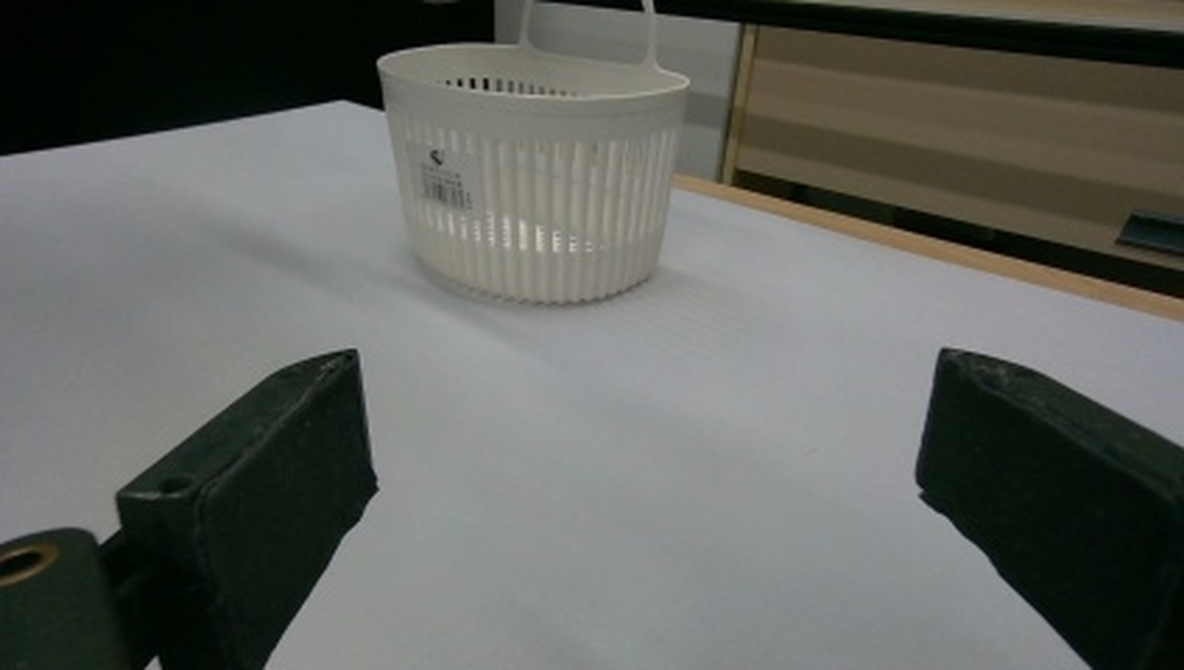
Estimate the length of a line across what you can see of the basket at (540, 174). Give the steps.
Real size ~ 13.7 cm
Edges: (395, 152), (677, 152)
Size in pixels = 677 - 395 = 282 px
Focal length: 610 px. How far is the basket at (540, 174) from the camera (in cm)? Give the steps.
Distance = focal length * real size / size in pixels = 610 * 13.7 / 282 = 29.6 cm
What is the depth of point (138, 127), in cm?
81.3
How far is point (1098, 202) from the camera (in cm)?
112.9
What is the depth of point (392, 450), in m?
0.216
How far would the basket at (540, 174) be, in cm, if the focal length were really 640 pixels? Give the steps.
Distance = focal length * real size / size in pixels = 640 * 13.7 / 282 = 31.1 cm
